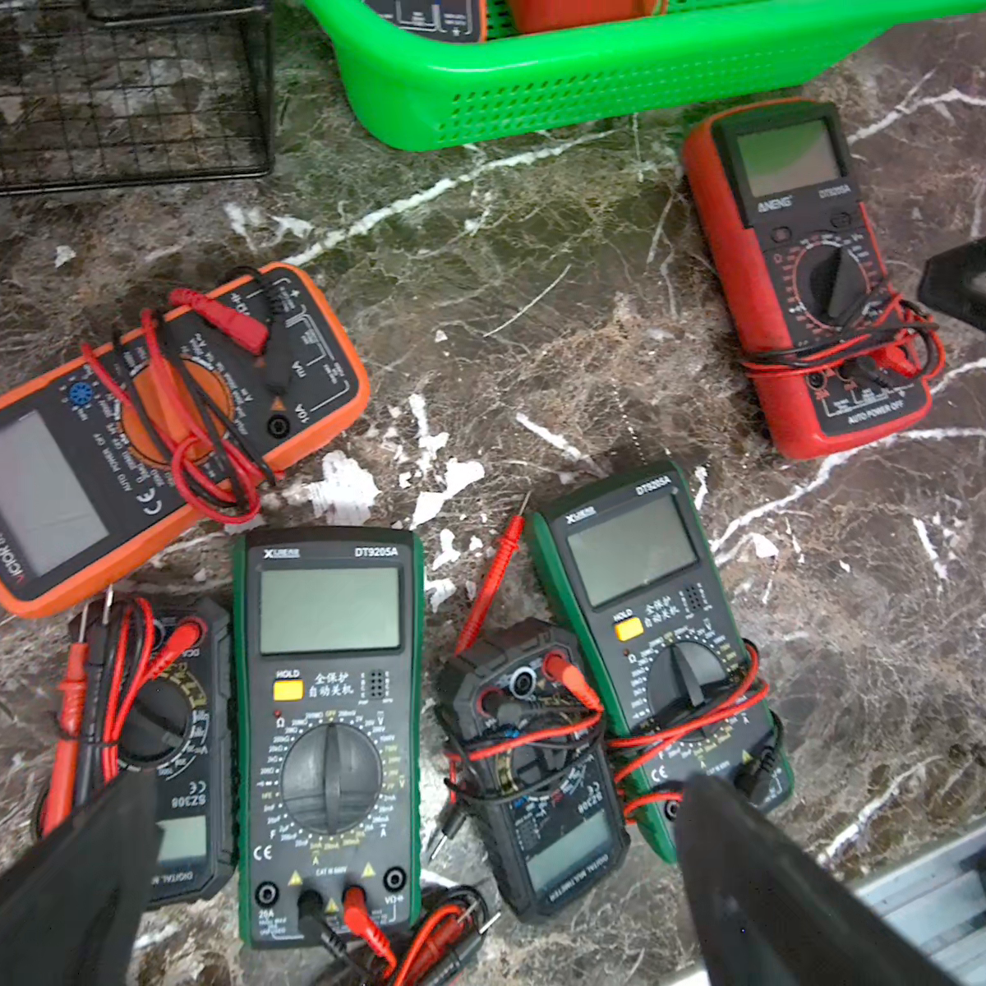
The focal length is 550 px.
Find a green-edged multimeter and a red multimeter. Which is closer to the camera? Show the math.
Green-edged multimeter: at (326, 583), depth ≈ 25.0 cm
Red multimeter: at (840, 347), depth ≈ 29.0 cm
Compare the depths: 25.0 < 29.0
Closer: green-edged multimeter
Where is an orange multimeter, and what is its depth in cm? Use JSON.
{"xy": [63, 495], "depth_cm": 22.0}
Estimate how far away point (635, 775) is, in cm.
26.0
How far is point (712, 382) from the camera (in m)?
0.323
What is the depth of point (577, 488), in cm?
30.3
